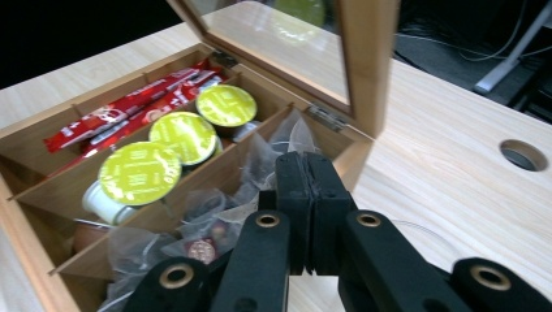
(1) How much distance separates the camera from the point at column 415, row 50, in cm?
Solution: It's roughly 174.7 cm from the lens.
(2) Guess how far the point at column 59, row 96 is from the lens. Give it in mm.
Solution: It's about 371 mm away.
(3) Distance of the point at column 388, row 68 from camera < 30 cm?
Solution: Yep.
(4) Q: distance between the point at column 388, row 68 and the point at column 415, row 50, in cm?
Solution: Roughly 188.9 cm.
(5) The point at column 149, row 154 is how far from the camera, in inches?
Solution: Maybe 8.1 in.
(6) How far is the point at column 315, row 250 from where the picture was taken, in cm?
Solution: Close to 8.1 cm.
